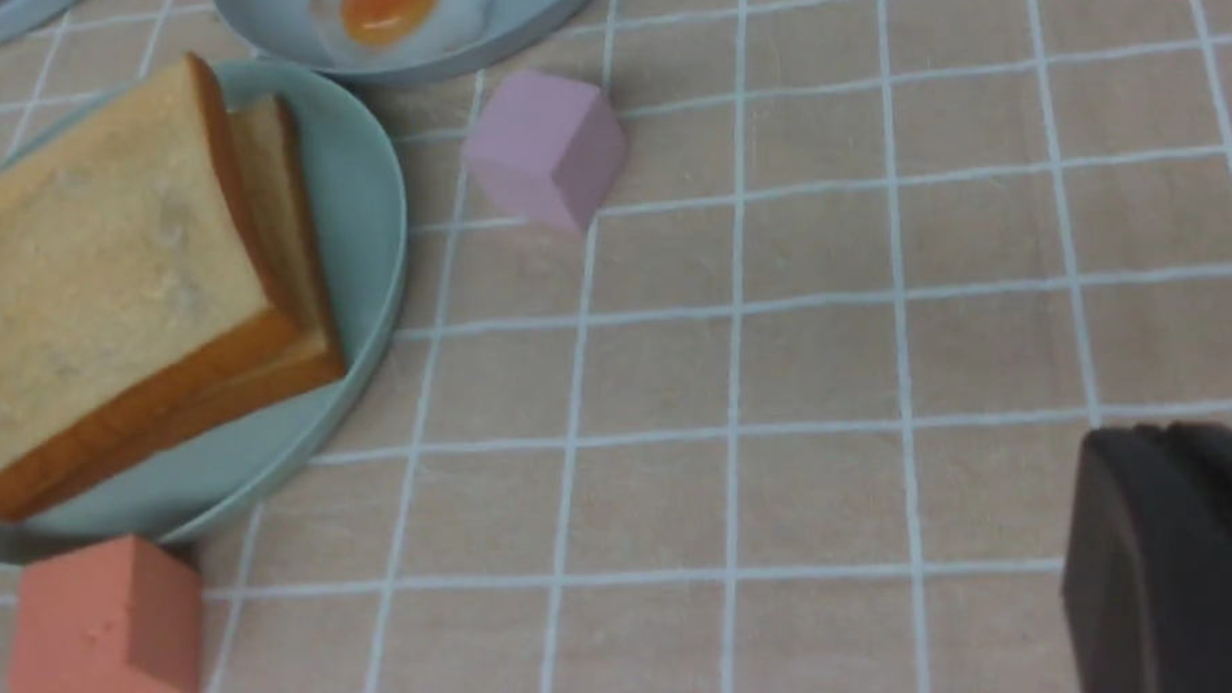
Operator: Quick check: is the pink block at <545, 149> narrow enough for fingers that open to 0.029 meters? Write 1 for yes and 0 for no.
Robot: 0
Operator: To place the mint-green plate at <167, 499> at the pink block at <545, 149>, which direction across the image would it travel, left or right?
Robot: Right
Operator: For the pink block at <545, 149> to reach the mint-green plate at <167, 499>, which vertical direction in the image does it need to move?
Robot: Down
